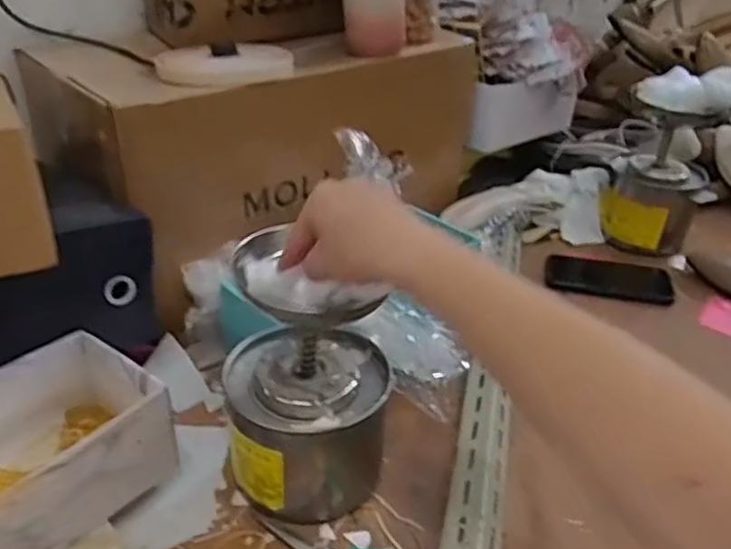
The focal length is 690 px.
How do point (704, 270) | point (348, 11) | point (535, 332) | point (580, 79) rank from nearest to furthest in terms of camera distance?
point (535, 332), point (348, 11), point (704, 270), point (580, 79)

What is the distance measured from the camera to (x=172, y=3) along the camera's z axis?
0.808 metres

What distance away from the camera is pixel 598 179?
1021mm

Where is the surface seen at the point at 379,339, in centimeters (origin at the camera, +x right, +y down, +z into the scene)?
(1.5, 6.7, 71.0)

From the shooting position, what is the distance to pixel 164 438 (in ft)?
1.882

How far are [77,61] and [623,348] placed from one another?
2.157 feet

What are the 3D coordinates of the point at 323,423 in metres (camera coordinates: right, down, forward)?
(-0.033, 0.116, 0.540)

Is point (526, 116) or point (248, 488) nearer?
point (248, 488)

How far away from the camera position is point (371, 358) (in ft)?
2.021

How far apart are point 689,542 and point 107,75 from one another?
0.680m

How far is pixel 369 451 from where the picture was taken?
619 millimetres

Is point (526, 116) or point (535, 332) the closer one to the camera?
point (535, 332)

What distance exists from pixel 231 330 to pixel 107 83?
283mm

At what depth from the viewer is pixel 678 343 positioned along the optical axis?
843 millimetres

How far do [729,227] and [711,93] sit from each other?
0.822ft

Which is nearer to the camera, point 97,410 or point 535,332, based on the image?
point 535,332

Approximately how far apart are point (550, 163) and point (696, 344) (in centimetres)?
41.0

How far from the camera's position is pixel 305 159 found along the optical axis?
1.004 metres

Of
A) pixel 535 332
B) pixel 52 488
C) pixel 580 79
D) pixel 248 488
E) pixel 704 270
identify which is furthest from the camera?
pixel 580 79

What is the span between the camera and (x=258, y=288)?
524 mm

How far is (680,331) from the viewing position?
33.54 inches

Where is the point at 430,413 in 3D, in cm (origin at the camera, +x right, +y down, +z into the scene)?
(6.6, 14.0, 69.3)

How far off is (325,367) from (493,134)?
0.552 metres
